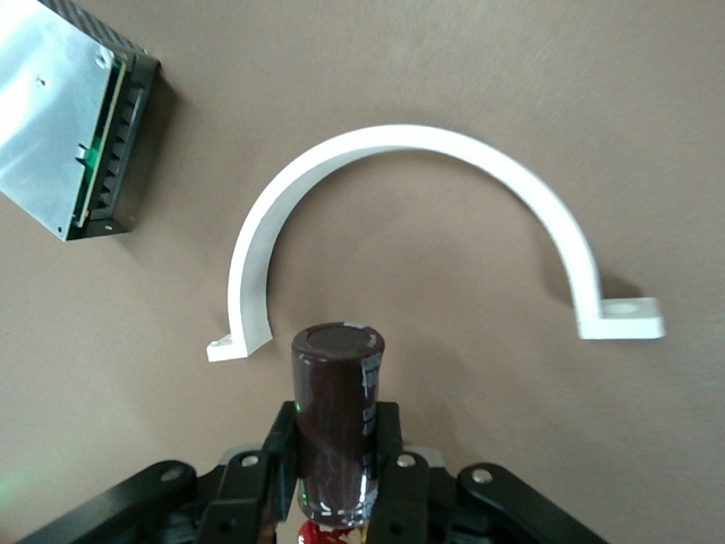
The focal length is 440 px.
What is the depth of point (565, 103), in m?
0.164
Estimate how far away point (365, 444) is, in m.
0.136
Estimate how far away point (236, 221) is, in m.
0.226
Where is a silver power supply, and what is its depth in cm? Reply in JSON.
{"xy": [68, 124], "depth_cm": 20.3}
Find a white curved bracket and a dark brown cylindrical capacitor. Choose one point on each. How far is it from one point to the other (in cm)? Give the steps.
White curved bracket: at (397, 141), depth ≈ 16.8 cm
Dark brown cylindrical capacitor: at (337, 397), depth ≈ 12.9 cm
Offset in the image plane ≈ 9.0 cm
Depth offset = 16.8 − 12.9 = 3.9 cm
Straight-line distance = √(offset in the image plane² + depth offset²) = √(9.0² + 3.9²) = 9.8 cm
